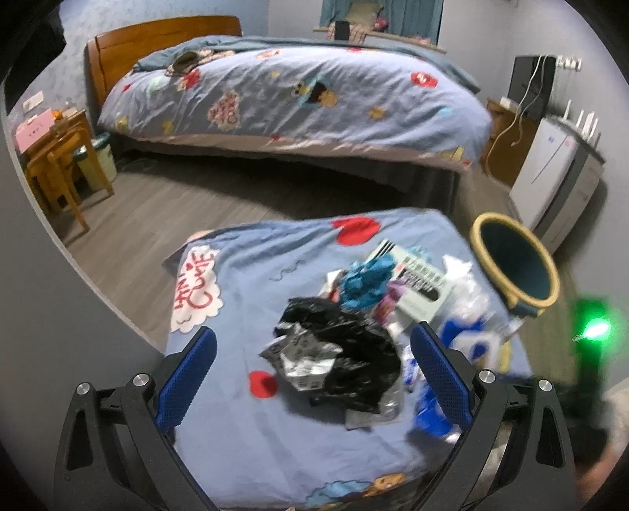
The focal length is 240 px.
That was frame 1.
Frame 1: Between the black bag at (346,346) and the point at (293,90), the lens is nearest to the black bag at (346,346).
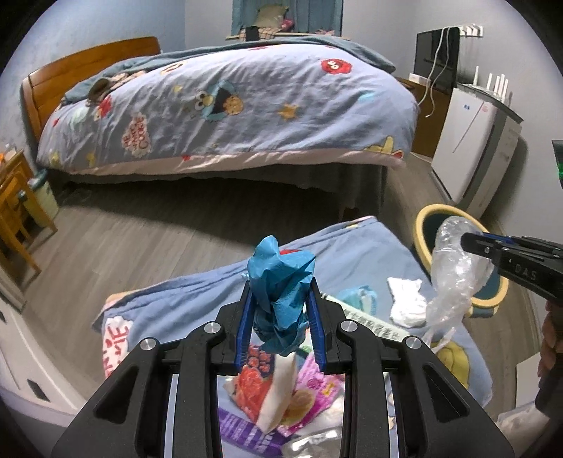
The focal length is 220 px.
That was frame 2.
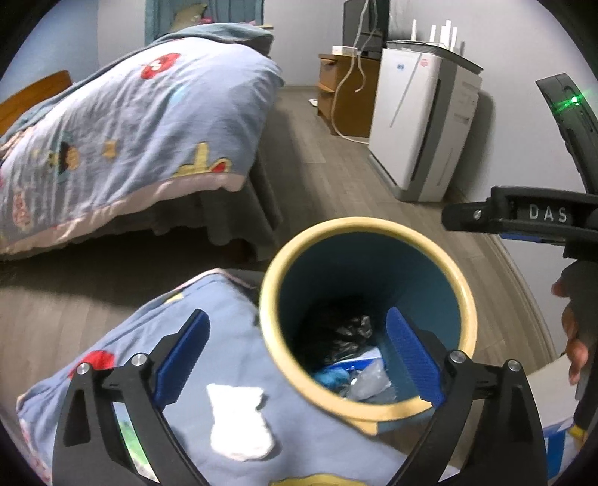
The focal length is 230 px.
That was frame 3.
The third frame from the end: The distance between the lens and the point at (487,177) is 1213 mm.
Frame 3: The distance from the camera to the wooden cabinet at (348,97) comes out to 1041 mm.
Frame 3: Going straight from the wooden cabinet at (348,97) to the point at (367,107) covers 127 mm.
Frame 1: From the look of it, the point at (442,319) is 315 mm from the camera.
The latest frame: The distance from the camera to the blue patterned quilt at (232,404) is 173 mm.
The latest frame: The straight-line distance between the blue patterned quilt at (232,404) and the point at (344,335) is 264 mm.
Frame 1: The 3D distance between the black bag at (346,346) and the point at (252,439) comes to 149 mm.
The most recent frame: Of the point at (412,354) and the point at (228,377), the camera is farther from the point at (228,377).
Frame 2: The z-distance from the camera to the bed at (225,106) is 487 mm.
